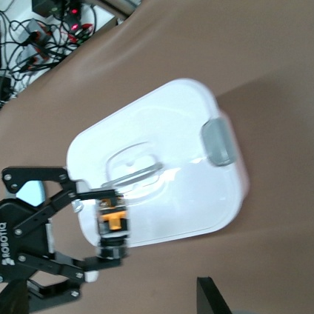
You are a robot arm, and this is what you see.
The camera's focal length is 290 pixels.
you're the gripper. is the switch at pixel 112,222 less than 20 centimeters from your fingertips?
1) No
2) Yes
2)
